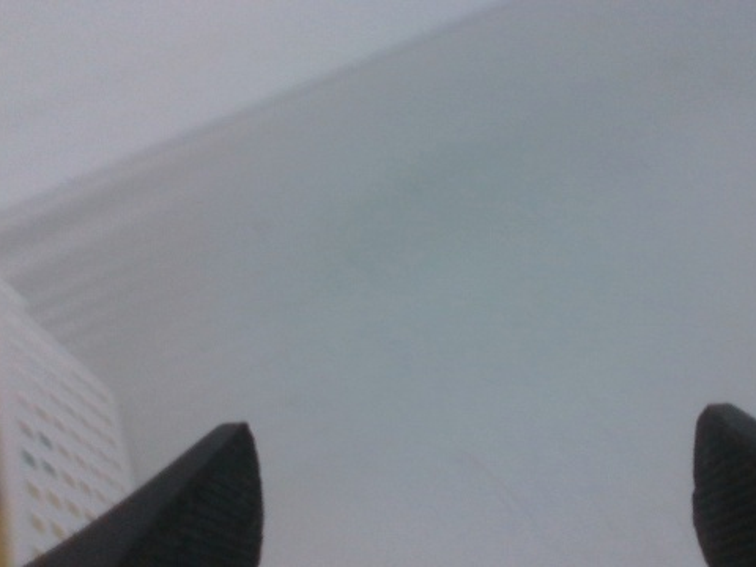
Distance, please: fingertips to the dustbin @ (29, 426).
Answer: approx 29.3 centimeters
